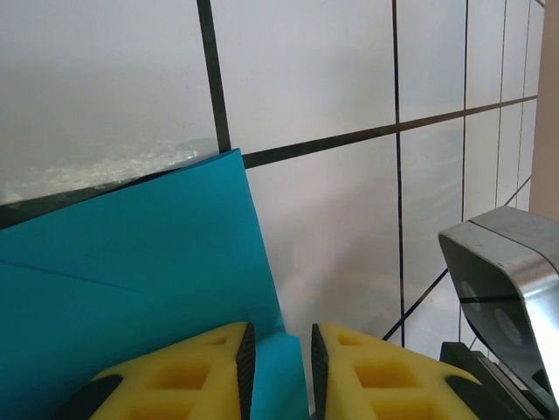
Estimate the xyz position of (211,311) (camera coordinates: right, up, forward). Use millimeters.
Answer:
(-17, -25, 86)

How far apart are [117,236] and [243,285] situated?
1.42 inches

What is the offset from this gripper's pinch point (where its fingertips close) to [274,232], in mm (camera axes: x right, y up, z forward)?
(-2, 28, 12)

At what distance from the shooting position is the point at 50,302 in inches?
2.42

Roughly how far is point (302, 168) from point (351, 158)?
2.9cm

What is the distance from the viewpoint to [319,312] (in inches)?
5.00

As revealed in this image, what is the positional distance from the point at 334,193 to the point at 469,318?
0.065 m

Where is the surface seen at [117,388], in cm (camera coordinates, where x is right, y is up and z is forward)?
(-2.8, -3.1, 6.0)

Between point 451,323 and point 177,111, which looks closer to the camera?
point 177,111

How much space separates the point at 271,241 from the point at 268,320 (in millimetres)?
23

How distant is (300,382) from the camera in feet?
0.360

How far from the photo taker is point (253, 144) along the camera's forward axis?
0.096 metres

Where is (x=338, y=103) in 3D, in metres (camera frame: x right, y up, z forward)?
(0.022, 0.039, 0.123)

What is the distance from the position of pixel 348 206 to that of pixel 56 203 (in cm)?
9.9

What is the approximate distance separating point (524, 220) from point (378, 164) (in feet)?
0.207

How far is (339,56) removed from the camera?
121 millimetres

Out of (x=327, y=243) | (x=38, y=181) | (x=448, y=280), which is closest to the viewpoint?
(x=38, y=181)

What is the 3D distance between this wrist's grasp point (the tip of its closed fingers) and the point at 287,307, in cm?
2.0

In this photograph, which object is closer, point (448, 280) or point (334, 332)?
point (334, 332)

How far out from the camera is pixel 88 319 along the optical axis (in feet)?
0.218

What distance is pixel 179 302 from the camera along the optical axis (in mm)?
80

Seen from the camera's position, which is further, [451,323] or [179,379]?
[451,323]

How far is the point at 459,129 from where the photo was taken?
0.729ft

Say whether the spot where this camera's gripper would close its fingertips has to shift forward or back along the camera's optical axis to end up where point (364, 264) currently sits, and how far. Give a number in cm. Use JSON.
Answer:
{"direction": "forward", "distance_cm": 5.4}

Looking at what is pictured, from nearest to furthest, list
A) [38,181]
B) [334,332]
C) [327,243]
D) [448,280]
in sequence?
[38,181] → [334,332] → [327,243] → [448,280]

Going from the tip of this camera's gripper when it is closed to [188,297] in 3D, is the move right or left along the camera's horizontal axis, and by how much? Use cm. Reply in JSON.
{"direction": "left", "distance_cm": 2.3}

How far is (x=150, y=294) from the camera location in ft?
0.245
